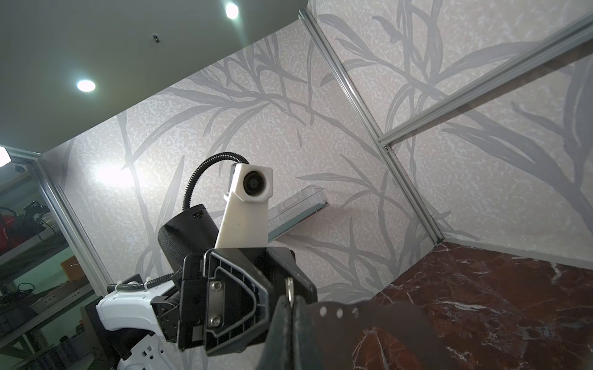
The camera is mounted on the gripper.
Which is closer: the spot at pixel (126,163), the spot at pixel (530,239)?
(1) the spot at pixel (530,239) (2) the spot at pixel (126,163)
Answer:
1
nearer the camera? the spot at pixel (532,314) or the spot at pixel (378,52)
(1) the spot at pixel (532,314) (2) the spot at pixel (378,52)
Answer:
1
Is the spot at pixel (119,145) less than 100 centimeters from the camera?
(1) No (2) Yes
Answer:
2
